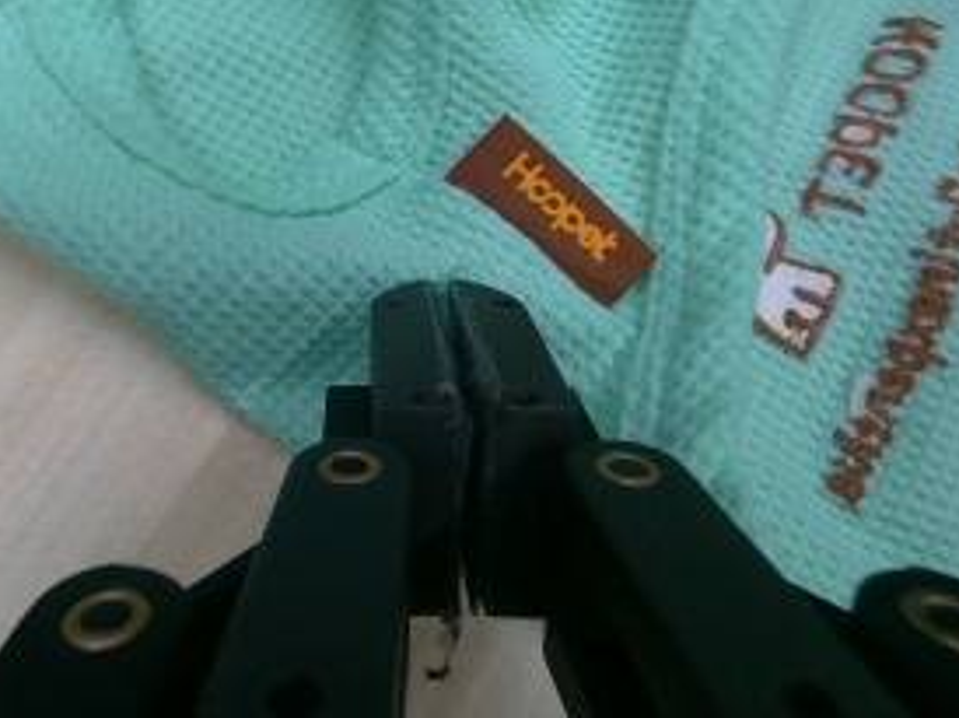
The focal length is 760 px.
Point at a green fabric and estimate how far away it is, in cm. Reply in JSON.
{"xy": [246, 71], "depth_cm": 11.0}
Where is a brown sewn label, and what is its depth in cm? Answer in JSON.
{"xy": [551, 211], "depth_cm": 10.1}
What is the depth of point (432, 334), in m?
0.087
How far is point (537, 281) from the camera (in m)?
0.100
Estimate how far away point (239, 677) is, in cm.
4.8
